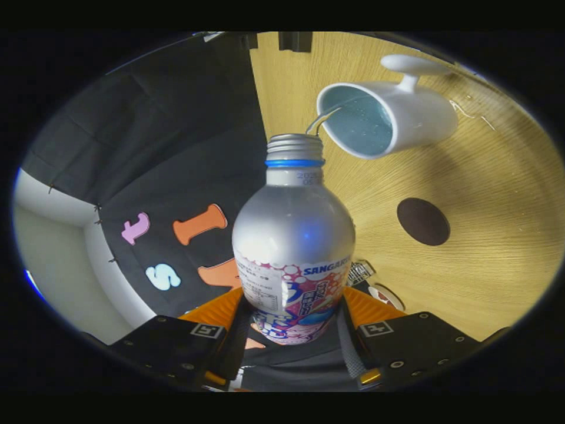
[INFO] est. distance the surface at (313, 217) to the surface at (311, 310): 61 millimetres
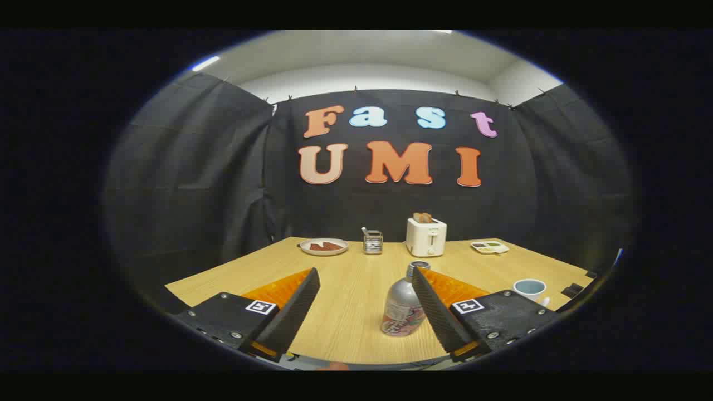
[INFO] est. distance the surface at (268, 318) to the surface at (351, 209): 800 millimetres
